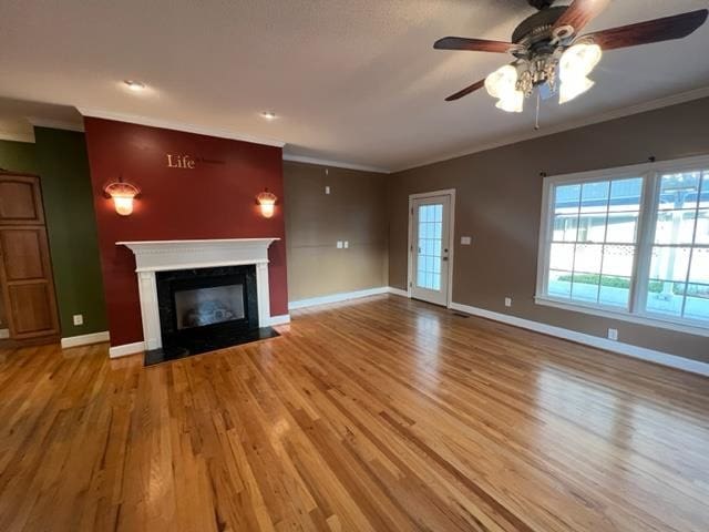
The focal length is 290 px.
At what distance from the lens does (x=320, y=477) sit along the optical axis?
1.65m

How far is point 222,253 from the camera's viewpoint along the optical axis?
373 cm

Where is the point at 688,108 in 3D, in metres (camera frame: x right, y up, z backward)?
(3.10, 1.47, -2.68)

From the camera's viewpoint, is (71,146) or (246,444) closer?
(246,444)

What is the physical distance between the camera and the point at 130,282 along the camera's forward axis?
328cm

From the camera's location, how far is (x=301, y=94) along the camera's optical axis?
2.63 m

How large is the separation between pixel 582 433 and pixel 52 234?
219 inches

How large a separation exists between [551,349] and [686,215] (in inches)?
71.1

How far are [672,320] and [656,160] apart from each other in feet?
5.27

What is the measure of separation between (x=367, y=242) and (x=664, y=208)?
421 centimetres

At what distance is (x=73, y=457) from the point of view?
1.81m

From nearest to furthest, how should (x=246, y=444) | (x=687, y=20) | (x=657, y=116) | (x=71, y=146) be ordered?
1. (x=687, y=20)
2. (x=246, y=444)
3. (x=657, y=116)
4. (x=71, y=146)

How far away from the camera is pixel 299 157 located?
16.1ft

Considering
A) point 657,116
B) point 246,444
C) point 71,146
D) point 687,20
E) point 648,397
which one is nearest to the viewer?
point 687,20

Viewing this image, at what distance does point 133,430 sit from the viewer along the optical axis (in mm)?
2051

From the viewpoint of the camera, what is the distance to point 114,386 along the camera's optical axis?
8.68 ft

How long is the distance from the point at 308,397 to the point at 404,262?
398cm

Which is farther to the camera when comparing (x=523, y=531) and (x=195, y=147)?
(x=195, y=147)

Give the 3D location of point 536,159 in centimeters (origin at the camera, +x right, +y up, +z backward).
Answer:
(239, 140, -378)

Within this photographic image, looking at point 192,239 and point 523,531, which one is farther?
point 192,239

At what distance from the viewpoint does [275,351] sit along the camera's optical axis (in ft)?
11.1

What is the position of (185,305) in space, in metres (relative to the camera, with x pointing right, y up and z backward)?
(-2.15, -0.50, -3.68)

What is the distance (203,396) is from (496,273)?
4035 millimetres
